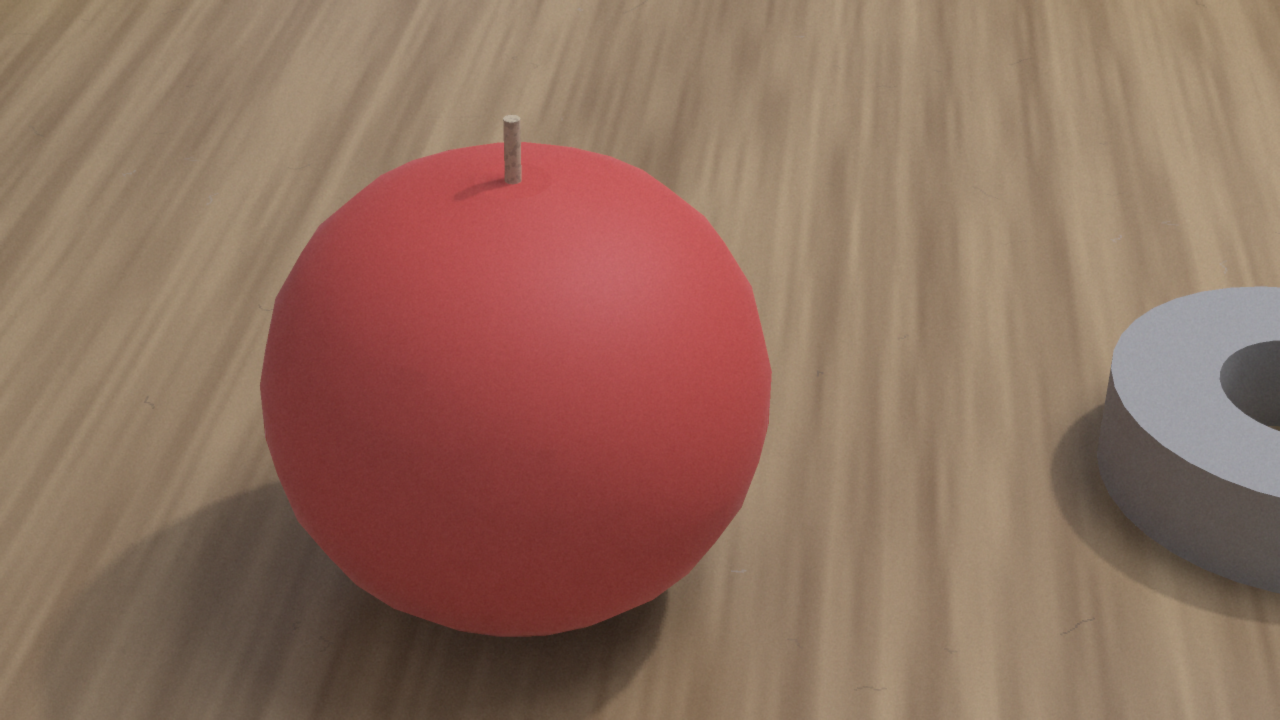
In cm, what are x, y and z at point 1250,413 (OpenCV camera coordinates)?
(11.3, 1.0, 38.4)

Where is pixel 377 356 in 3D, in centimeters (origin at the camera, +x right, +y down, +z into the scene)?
(-3.7, 0.0, 29.2)

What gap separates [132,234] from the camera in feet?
1.444

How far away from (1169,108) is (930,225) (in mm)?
87

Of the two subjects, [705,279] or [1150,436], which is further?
[1150,436]

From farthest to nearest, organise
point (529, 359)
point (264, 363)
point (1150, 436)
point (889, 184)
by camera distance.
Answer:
1. point (889, 184)
2. point (1150, 436)
3. point (264, 363)
4. point (529, 359)

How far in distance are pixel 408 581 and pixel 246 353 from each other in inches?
4.41

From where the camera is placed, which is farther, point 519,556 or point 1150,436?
point 1150,436

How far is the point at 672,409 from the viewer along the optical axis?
0.296m

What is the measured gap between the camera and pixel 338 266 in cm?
30.3

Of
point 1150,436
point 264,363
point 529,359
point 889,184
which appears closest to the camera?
point 529,359

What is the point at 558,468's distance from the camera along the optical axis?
0.951 ft

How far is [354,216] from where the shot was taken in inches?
12.20

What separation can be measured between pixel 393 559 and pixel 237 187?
0.179m

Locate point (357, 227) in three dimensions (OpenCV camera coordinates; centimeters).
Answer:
(-4.2, -2.0, 30.6)

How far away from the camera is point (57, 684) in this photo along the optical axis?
32.2cm

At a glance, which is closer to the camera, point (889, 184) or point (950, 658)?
point (950, 658)

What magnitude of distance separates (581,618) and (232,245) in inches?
6.29

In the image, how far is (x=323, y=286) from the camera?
0.994 feet

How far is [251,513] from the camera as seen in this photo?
359mm

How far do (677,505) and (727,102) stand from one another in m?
0.213

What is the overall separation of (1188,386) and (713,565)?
9.0cm

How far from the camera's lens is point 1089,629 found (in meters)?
0.337
